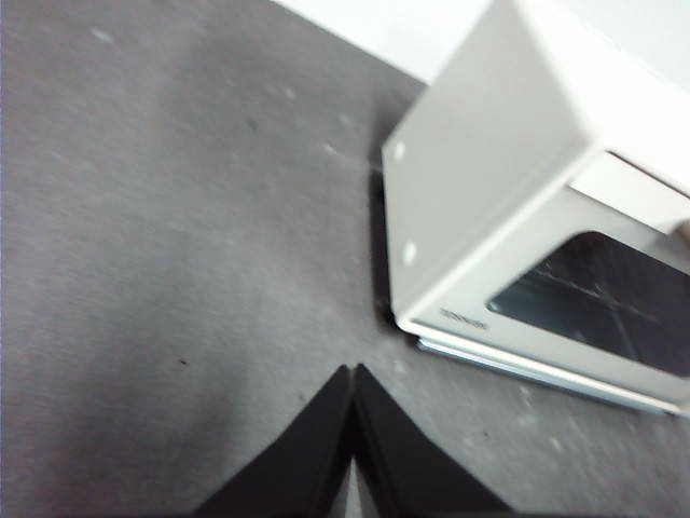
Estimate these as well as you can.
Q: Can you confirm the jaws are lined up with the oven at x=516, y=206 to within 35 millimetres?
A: no
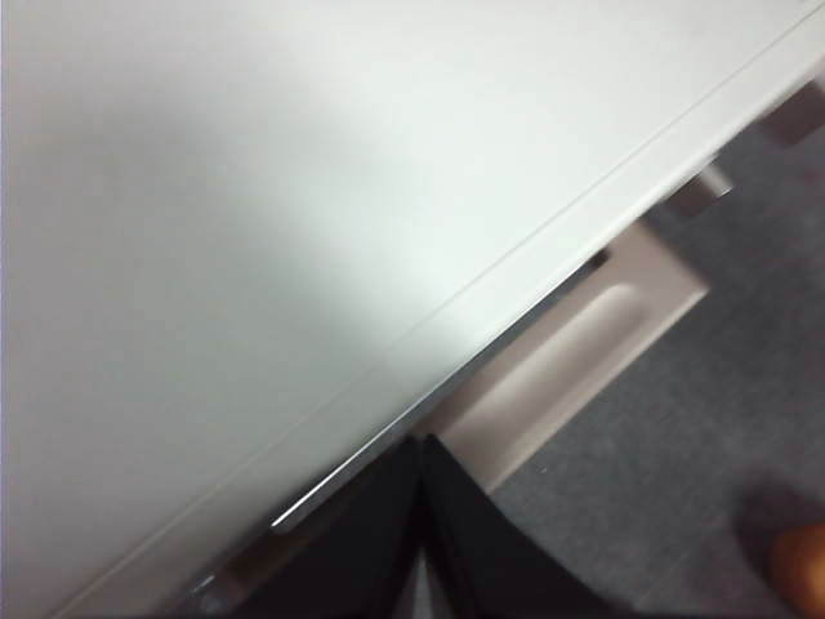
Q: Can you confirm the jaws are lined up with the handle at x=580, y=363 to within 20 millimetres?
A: no
